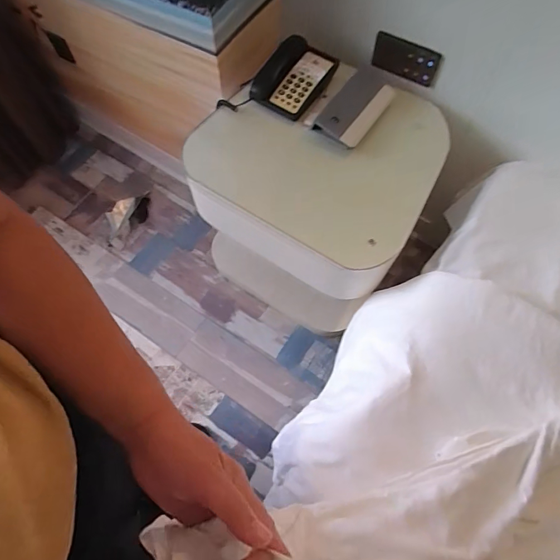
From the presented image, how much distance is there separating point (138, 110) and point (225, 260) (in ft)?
2.131

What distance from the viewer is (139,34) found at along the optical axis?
1.104m

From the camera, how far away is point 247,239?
98.2cm

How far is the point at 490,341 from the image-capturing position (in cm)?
74.4

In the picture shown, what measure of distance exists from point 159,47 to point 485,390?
1.184 meters

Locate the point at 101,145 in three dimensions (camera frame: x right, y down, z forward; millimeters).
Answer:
(-802, -604, 1735)

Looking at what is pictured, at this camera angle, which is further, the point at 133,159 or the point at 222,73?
the point at 133,159

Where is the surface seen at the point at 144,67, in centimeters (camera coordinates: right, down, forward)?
(-42.1, -65.8, 120.1)

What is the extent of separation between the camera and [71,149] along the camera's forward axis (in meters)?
1.674

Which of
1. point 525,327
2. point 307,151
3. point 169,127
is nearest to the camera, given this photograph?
point 525,327

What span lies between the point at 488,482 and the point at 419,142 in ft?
2.414

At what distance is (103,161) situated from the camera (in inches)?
66.87

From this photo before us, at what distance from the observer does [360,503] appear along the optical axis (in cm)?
59.0

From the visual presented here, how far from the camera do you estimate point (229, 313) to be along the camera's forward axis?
1368 mm

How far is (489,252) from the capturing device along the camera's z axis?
870mm

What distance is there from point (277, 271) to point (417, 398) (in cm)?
71.3

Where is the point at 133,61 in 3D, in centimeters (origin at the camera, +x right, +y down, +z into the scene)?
(-45.9, -68.5, 121.4)

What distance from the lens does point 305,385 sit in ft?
4.143

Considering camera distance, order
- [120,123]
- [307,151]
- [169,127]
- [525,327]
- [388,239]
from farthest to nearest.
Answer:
[120,123], [169,127], [307,151], [388,239], [525,327]

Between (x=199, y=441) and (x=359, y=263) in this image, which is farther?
(x=359, y=263)

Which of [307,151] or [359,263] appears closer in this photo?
[359,263]

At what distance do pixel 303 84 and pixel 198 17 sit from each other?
0.958 ft

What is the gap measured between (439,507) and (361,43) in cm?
134.5
